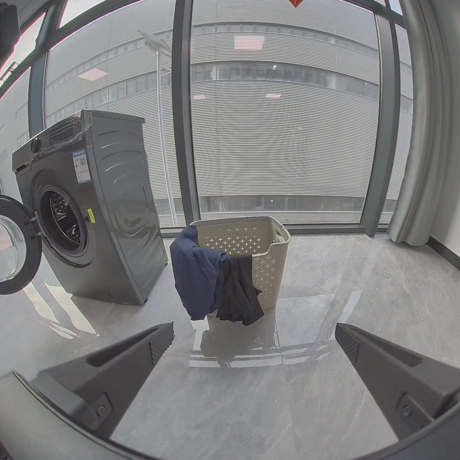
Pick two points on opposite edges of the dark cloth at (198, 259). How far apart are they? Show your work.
Real size ≈ 31.9 cm
Opposite edges: (193, 225), (207, 314)
Apparent size = sqrt((207 - 193)^2 + (314 - 225)^2) = 90 px
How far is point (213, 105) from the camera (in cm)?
97.9
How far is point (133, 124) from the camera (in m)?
0.601
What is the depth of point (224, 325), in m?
0.675
